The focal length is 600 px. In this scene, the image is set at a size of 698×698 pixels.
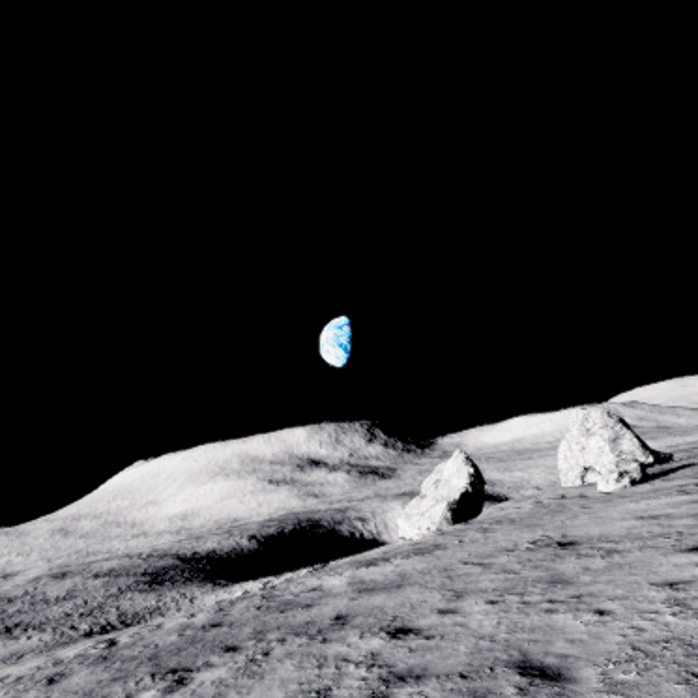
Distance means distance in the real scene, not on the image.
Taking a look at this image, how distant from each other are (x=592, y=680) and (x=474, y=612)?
3.78 meters

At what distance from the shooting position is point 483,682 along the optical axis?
5.87 meters

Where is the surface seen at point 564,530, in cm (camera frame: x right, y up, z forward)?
(582, -497, 1497)

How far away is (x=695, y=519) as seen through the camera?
11.8 meters

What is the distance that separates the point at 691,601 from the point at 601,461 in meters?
36.3

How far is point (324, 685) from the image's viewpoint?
7.17 meters

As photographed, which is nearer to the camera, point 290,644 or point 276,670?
point 276,670

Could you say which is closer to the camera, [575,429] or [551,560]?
[551,560]

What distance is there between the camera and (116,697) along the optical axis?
950 centimetres

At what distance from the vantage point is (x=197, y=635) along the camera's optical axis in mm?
13680

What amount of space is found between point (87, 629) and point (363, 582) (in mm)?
71614

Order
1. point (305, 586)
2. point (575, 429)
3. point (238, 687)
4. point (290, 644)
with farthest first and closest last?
point (575, 429)
point (305, 586)
point (290, 644)
point (238, 687)

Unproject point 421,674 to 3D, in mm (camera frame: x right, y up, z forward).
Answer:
(876, -3879, 6611)

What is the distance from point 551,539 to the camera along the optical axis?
556 inches

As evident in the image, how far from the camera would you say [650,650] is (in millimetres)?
5541

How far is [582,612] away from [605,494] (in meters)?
16.8

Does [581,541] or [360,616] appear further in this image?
[581,541]

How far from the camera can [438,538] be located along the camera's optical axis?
21.8 metres

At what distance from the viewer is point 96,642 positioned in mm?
18036

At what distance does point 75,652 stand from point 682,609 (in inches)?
643

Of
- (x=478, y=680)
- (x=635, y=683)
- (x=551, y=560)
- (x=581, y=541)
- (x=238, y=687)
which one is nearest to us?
(x=635, y=683)

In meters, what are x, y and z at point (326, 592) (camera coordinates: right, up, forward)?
(-0.51, -6.47, 15.25)

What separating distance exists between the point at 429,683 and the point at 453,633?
187cm
